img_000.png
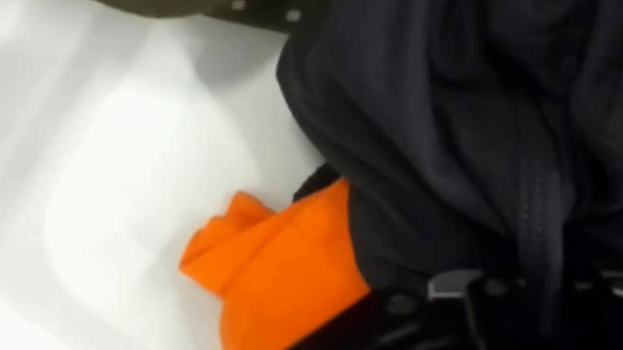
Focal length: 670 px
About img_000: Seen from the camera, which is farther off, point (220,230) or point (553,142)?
Point (220,230)

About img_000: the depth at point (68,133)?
8.8 inches

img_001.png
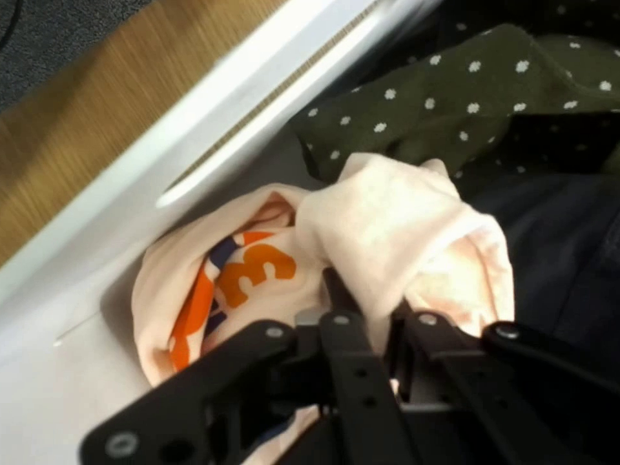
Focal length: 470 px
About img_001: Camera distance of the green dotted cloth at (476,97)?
6.9 inches

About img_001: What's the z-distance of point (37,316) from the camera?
5.8 inches

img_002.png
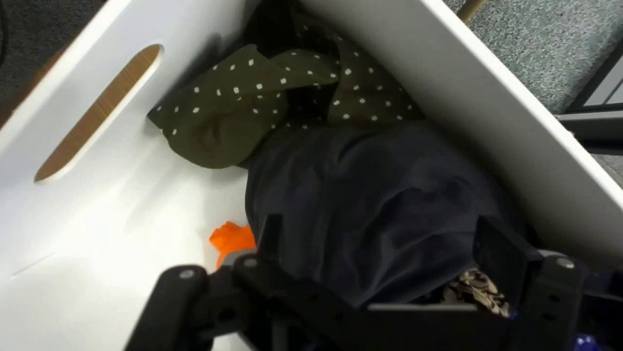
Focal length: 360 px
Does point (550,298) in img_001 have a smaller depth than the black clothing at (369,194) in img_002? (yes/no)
Yes

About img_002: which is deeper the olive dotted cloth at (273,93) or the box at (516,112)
The olive dotted cloth

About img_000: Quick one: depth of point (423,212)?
5.7 inches

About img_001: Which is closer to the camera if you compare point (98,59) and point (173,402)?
Point (173,402)

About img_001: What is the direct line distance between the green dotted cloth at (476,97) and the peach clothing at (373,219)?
2.4 inches

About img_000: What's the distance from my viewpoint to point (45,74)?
8.8 inches

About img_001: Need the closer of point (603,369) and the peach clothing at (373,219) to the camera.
Point (603,369)

